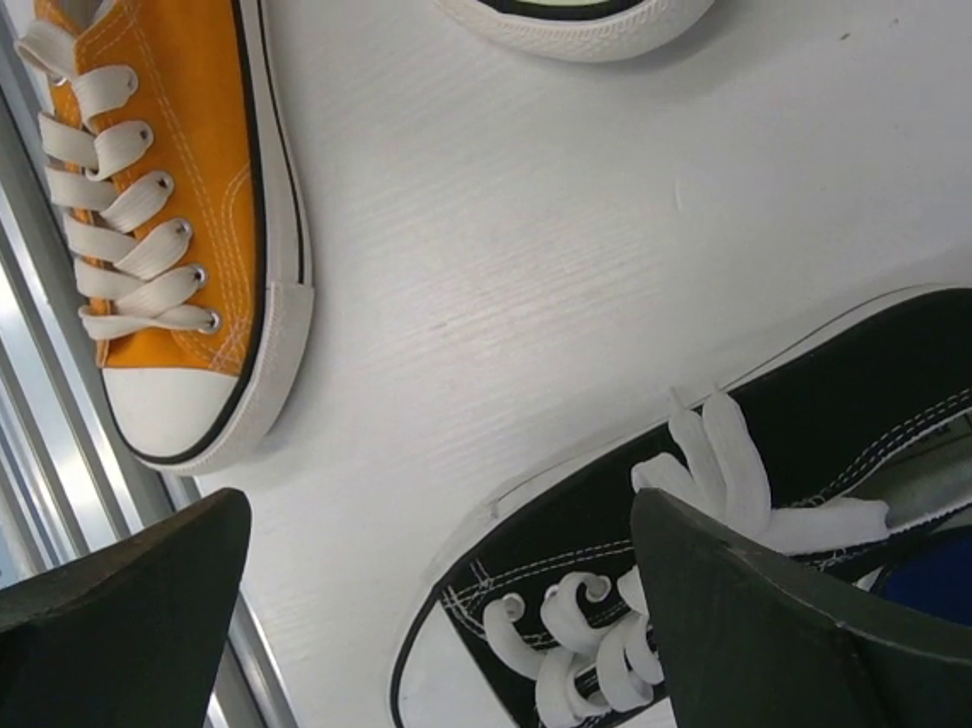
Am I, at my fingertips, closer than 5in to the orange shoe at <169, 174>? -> Nope
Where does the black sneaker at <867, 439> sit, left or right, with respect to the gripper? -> Easy: right.
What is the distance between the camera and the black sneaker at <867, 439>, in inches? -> Estimated at 7.0in.
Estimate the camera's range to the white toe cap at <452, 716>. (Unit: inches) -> The camera is 9.6in from the white toe cap at <452, 716>.
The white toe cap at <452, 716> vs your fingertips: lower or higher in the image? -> The white toe cap at <452, 716> is lower in the image.
